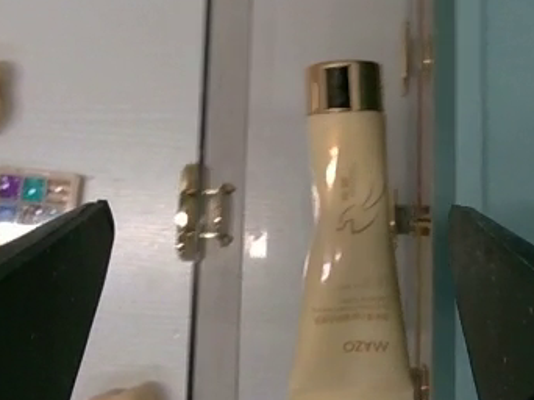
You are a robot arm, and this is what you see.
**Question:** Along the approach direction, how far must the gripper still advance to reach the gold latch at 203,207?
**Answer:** About 5.3 cm, forward only.

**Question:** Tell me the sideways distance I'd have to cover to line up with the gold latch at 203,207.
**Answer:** Maybe 3.2 cm left.

